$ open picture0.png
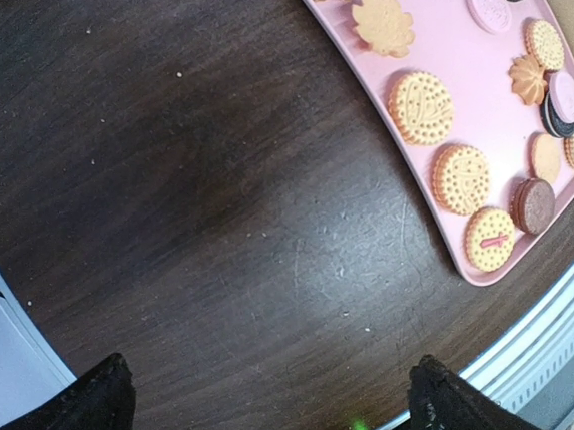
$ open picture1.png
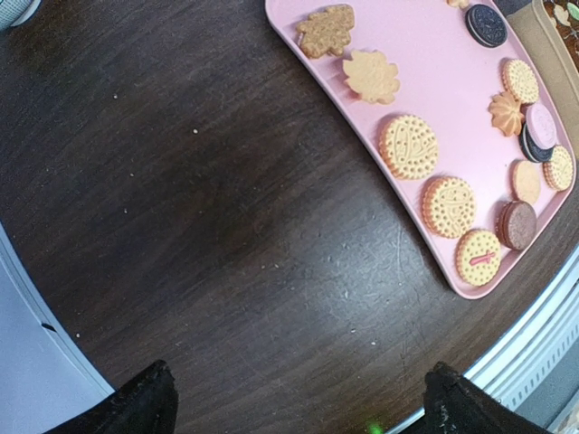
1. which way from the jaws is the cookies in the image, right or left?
right
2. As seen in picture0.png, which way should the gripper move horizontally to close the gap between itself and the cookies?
right
